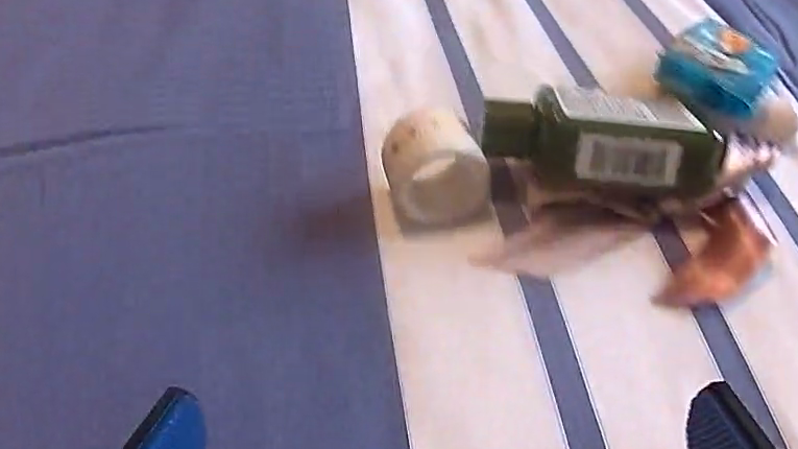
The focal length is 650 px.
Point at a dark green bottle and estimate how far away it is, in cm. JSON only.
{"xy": [608, 150], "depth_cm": 20.6}
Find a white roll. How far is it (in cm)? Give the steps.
Pixel: (436, 170)
Edge pixels: (420, 110), (452, 228)
Apparent span = √((452 − 420)² + (228 − 110)²) = 122 px
Actual span ≈ 4.2 cm
Distance from the camera = focal length × actual span / apparent span = 650 × 4.2 / 122 = 22.4 cm
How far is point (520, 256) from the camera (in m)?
0.214
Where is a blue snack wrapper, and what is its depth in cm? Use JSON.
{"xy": [716, 63], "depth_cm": 23.3}
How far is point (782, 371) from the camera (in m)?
0.179
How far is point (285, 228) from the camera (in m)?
0.221
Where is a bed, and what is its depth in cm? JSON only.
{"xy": [32, 170], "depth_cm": 24.1}
